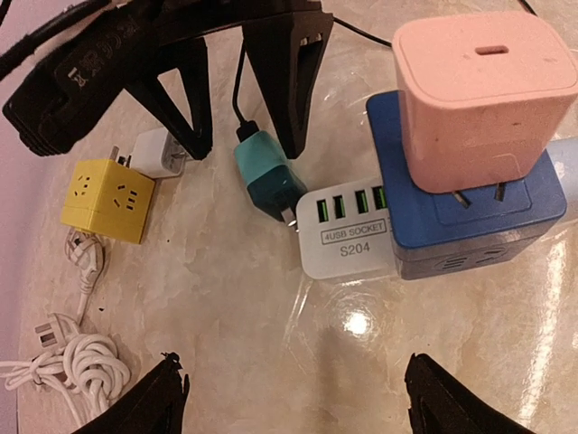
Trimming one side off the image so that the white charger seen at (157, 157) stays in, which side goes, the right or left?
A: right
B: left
A
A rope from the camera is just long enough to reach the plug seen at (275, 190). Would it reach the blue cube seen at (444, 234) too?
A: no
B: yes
B
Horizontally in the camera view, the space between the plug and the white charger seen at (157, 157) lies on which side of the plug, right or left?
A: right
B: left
B
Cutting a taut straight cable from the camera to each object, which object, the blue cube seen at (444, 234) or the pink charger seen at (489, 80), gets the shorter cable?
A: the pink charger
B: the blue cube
A
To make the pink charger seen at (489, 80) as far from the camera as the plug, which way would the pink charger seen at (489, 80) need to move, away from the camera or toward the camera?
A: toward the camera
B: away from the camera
B
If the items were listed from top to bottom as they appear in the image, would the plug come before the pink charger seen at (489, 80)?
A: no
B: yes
A
